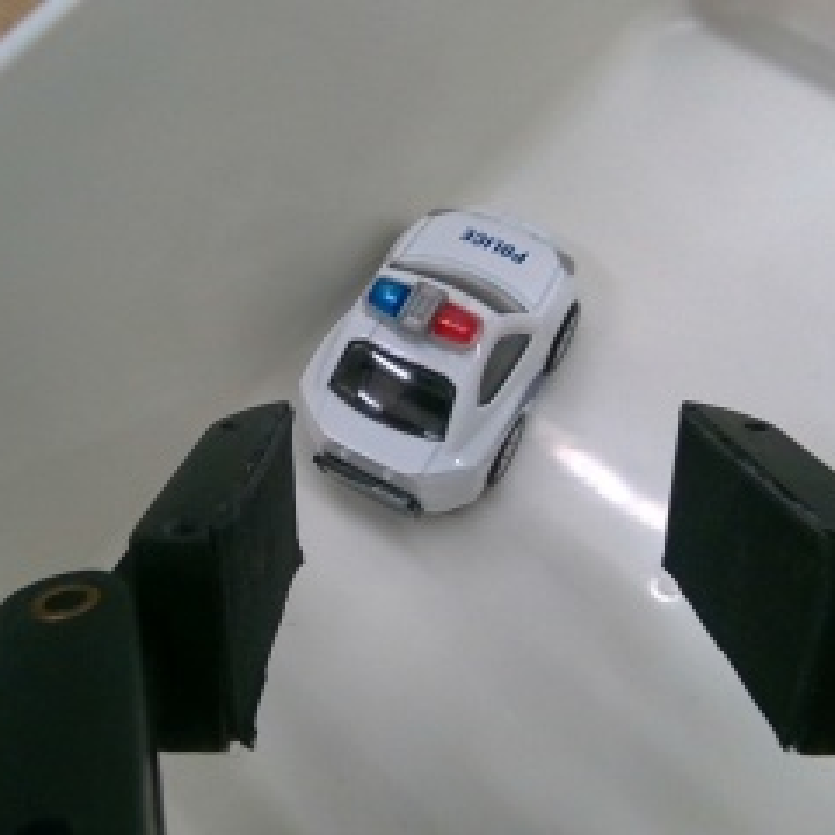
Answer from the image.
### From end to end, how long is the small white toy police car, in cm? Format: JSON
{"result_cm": 6.4}

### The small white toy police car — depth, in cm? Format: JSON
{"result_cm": 13.1}

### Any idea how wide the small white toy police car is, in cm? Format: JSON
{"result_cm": 3.7}

